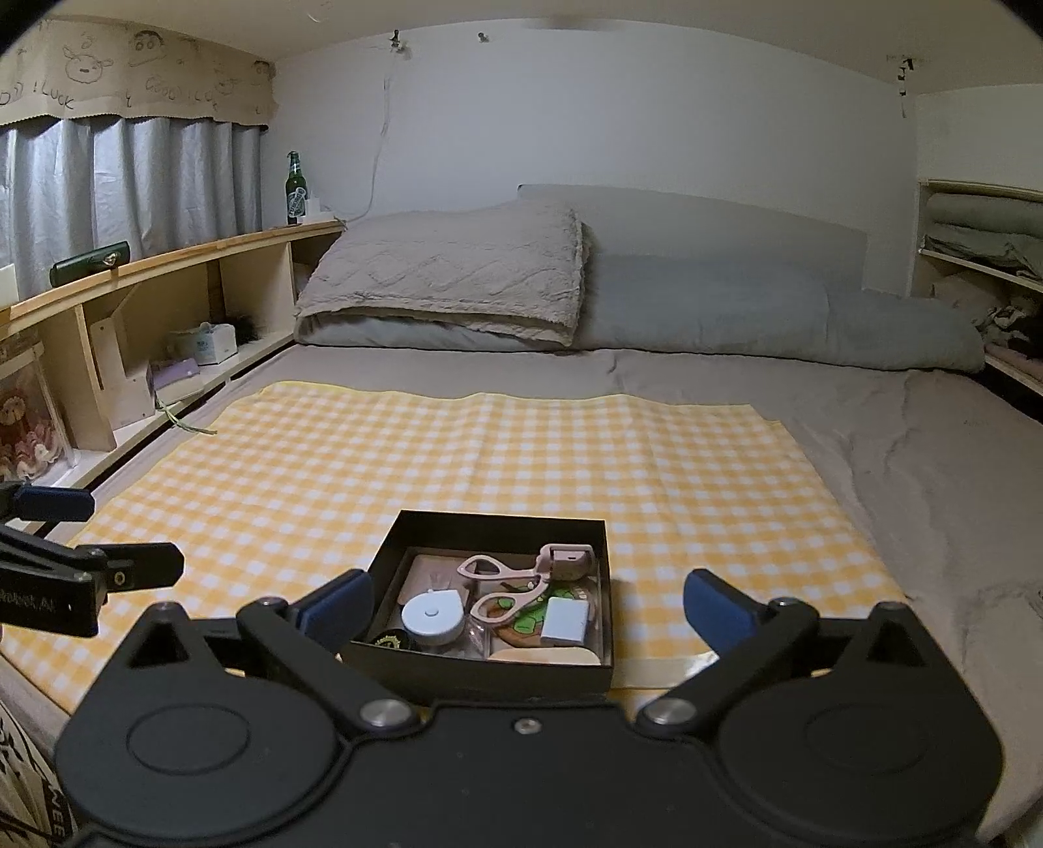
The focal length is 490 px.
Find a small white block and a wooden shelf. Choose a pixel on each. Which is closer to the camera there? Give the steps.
Small white block: pixel (566, 620), depth ~ 38.0 cm
Wooden shelf: pixel (196, 252), depth ~ 72.8 cm
Compare the depths: 38.0 < 72.8
Answer: small white block
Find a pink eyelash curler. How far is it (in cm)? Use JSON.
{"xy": [522, 571], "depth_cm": 43.8}
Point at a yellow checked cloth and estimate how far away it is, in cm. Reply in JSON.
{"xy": [392, 457], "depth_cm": 70.2}
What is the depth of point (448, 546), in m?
0.47
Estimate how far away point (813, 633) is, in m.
0.08
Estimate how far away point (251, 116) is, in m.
1.09
